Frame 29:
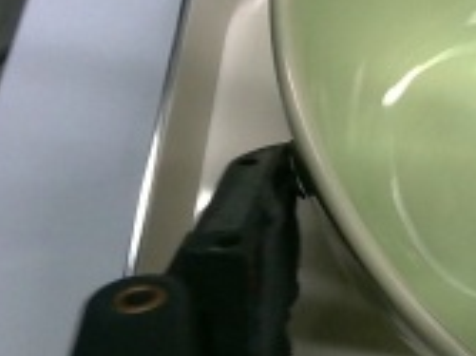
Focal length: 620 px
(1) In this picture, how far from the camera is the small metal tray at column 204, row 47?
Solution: 145 mm.
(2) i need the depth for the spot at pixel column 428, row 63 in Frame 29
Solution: 133 mm.
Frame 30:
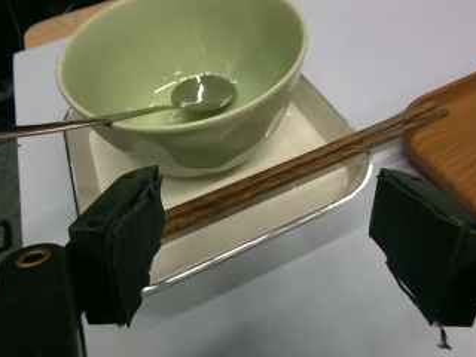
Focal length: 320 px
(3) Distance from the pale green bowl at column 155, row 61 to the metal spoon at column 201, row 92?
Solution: 36 mm.
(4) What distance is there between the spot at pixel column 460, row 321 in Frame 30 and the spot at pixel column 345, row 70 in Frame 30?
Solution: 199 mm.
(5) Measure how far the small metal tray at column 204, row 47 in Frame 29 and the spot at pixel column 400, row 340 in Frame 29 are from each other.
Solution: 79 mm.
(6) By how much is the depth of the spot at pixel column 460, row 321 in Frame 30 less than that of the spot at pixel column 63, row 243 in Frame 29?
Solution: 66 mm.
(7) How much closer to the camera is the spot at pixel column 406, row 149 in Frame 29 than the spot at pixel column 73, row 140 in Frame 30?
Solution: 64 mm.
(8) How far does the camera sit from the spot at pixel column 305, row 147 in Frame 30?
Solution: 192 mm.
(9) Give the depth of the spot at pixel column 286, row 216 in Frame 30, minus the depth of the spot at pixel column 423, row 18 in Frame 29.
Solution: 43 mm.
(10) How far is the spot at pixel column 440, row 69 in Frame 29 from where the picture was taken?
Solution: 134 mm.
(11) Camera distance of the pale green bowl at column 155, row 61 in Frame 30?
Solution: 206 mm.
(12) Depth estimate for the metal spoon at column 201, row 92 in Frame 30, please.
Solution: 204 mm.
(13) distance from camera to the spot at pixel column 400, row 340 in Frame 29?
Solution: 128 mm.
